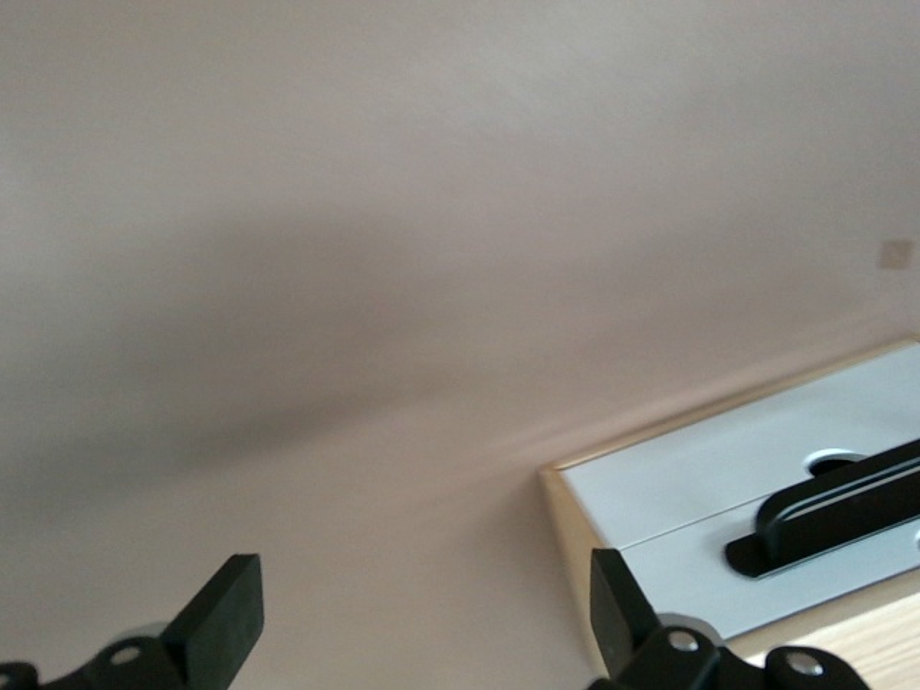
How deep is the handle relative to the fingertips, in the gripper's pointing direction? Approximately 142 millimeters.
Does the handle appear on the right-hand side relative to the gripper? Yes.
